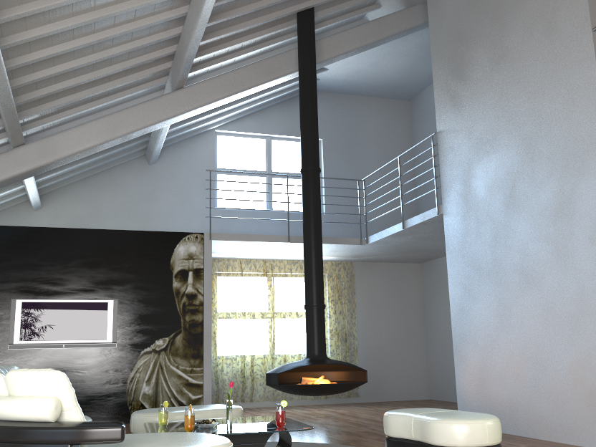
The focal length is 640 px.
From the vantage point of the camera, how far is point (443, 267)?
11364 millimetres

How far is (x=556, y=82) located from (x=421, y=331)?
22.0 feet

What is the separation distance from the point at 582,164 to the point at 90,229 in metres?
6.20

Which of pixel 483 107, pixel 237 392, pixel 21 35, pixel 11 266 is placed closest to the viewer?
pixel 21 35

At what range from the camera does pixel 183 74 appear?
24.5 ft

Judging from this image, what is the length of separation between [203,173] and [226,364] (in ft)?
19.0

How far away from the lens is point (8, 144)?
301 inches

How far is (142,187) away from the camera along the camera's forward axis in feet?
35.2

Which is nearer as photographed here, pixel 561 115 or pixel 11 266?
pixel 561 115

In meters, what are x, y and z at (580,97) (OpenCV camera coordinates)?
(2.52, -1.12, 5.71)

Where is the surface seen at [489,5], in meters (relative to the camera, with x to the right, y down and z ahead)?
(2.12, -2.42, 7.08)

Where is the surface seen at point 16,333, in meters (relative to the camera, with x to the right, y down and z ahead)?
(-3.61, 1.41, 8.10)

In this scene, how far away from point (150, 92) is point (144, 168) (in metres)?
2.75

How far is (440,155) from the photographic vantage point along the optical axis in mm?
7924

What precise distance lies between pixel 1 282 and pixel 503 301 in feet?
20.3

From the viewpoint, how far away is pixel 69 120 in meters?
7.86

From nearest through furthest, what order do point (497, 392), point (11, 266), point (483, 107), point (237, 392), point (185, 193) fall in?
1. point (497, 392)
2. point (483, 107)
3. point (11, 266)
4. point (185, 193)
5. point (237, 392)

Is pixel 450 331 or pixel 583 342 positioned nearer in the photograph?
pixel 583 342

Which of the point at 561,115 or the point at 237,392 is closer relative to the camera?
the point at 561,115

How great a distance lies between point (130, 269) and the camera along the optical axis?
8752 millimetres

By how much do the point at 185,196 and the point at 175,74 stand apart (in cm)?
365

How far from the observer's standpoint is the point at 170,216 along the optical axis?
10.8m

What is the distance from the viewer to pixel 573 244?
18.8 ft
